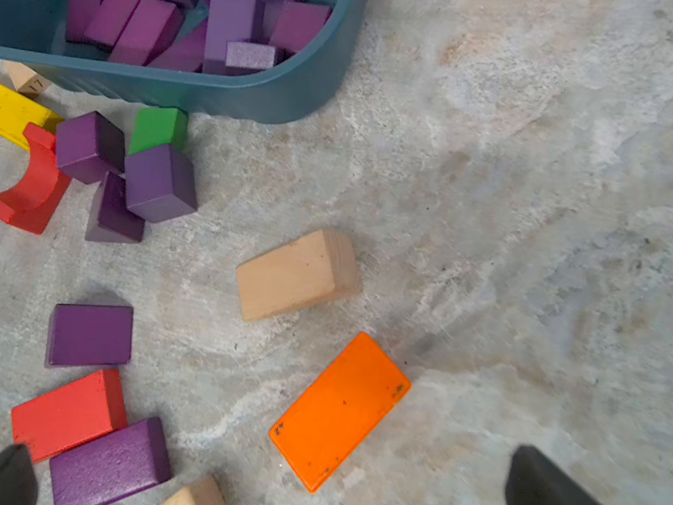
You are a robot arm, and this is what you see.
[request] Looking at this photo, what's the depth of the red block at (x=28, y=202)?
[reply] 31.9 centimeters
[request] Please estimate the real-world length of the purple brick at (x=119, y=463), taking its longest visible dimension.
[reply] 6.5 centimeters
[request] Work out how long the orange block at (x=362, y=383) is.
[reply] 6.3 centimeters
